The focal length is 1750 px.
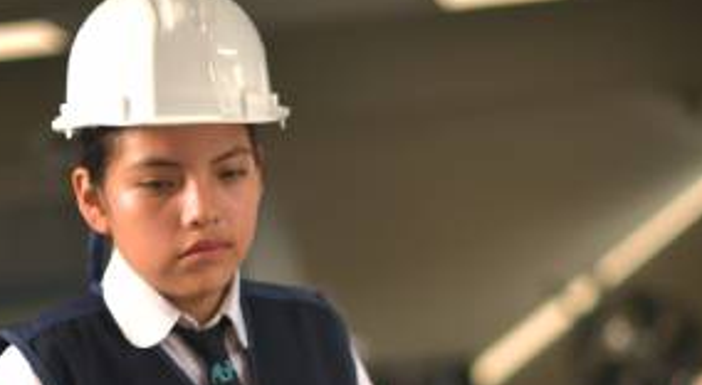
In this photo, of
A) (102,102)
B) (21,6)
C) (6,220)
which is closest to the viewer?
(102,102)

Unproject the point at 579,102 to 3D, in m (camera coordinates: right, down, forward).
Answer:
(1.67, -0.66, 12.84)

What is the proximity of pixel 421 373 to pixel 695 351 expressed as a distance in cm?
197

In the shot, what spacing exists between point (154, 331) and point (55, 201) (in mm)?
8834

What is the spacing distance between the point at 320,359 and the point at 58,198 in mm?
8682

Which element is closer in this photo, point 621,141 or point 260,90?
point 260,90

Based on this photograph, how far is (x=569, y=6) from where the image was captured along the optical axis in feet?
39.9

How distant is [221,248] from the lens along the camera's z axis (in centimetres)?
203

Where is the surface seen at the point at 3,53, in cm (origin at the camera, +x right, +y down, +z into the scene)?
(-221, -89, 1115)

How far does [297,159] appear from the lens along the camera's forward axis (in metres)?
13.0

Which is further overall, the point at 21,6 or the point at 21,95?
the point at 21,95

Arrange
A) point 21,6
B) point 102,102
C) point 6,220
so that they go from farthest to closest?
point 6,220
point 21,6
point 102,102

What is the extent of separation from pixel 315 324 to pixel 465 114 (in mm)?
10731

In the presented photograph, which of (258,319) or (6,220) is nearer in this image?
(258,319)

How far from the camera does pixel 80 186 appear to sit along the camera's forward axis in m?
2.17

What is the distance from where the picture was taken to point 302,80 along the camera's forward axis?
1234 centimetres

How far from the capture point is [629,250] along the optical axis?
12864 mm

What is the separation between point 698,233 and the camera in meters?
12.8

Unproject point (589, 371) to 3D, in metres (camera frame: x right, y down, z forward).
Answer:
(1.62, 1.21, 11.83)

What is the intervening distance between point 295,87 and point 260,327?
10.2 m

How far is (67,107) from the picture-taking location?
2183 millimetres

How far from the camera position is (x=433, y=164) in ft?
42.5

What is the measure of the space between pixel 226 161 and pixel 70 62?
0.27 m
